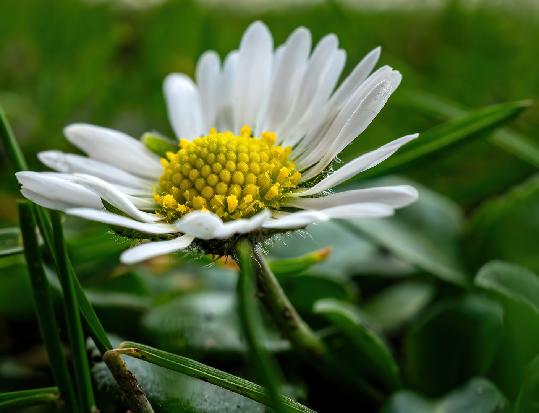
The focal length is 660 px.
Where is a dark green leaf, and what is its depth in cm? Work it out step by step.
Location: (450, 134)
Endpoints: (355, 178), (528, 100)
Size in pixels = √((528 - 355)² + (178 - 100)²) = 190 px
Physical size ≈ 1.3 cm
Depth = focal length · physical size / size in pixels = 660 · 1.3 / 190 = 4.5 cm
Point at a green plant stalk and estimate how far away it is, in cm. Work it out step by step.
Location: (73, 319)
Endpoints: (54, 210), (89, 411)
Size in pixels = √((89 - 54)² + (411 - 210)²) = 204 px
Physical size ≈ 1.0 cm
Depth = focal length · physical size / size in pixels = 660 · 1.0 / 204 = 3.2 cm
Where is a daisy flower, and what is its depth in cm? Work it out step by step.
Location: (232, 150)
Endpoints: (30, 199), (397, 86)
Size in pixels = √((397 - 30)² + (199 - 86)²) = 384 px
Physical size ≈ 2.3 cm
Depth = focal length · physical size / size in pixels = 660 · 2.3 / 384 = 4.0 cm
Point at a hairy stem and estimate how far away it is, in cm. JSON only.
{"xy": [285, 311], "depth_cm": 3.7}
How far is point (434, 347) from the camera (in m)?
0.041
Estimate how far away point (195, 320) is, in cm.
4.1
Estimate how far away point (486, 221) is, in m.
0.046
